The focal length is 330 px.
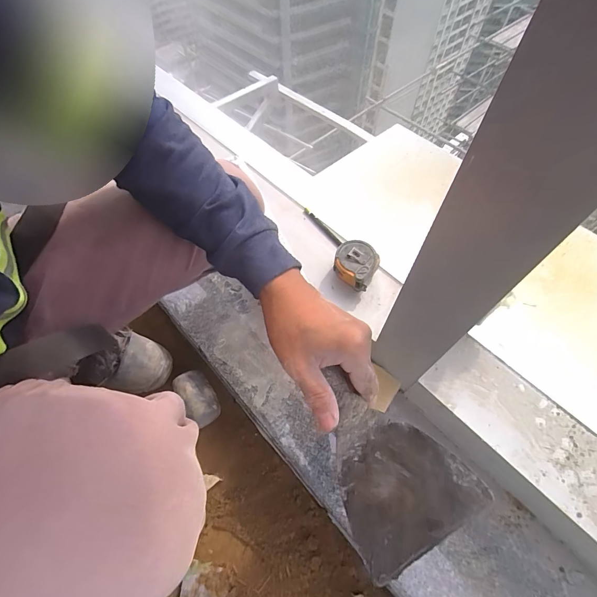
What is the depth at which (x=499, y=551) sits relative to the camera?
1.459ft

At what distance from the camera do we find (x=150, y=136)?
27.6cm

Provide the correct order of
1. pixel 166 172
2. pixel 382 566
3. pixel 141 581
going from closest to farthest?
pixel 141 581 → pixel 382 566 → pixel 166 172

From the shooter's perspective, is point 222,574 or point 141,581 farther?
point 222,574

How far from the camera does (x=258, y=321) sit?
62.1cm

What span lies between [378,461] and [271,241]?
194 mm

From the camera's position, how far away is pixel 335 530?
537mm

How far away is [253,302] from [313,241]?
0.17m

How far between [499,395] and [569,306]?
1.76 m

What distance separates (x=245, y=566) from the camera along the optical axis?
0.51 meters

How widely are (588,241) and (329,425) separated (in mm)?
2010

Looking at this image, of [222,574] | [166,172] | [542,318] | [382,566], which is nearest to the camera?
[382,566]

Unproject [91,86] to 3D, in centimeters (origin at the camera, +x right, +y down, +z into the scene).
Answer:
(-18.3, -18.6, 29.1)

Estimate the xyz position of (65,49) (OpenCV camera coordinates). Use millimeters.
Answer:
(-194, -207, 275)

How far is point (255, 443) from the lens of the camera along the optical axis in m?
0.60

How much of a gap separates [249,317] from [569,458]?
0.52 m

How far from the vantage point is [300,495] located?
561 millimetres

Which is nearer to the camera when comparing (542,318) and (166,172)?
(166,172)

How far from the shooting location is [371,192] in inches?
51.74

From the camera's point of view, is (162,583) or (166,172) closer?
(162,583)

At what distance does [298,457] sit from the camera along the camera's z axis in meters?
0.50

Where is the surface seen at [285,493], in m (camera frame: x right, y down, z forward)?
(-0.022, 0.334, 0.566)

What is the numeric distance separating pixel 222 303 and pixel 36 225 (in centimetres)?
33.0
